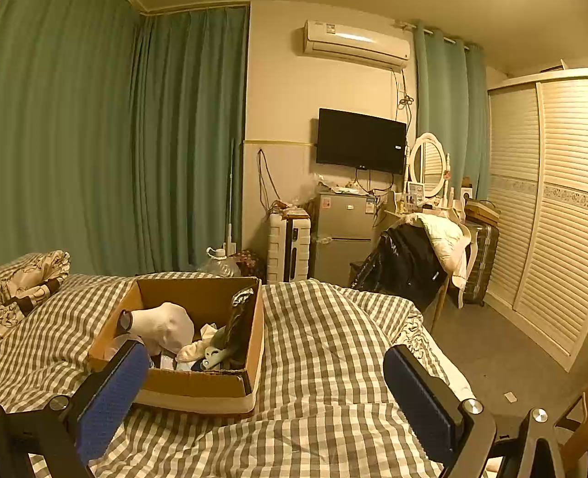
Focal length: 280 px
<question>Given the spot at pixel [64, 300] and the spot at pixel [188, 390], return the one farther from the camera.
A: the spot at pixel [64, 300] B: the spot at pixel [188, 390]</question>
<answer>A</answer>
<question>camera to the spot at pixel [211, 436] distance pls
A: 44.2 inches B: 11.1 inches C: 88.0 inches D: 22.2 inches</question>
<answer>B</answer>
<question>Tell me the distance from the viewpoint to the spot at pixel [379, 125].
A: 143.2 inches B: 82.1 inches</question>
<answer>B</answer>
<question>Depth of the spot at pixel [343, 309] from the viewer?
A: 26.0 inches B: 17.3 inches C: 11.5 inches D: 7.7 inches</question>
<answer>B</answer>
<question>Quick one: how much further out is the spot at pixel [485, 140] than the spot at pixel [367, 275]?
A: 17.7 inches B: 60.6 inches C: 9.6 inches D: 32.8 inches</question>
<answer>D</answer>
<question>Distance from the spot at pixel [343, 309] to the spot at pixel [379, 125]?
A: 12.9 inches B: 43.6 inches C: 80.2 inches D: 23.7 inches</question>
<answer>C</answer>
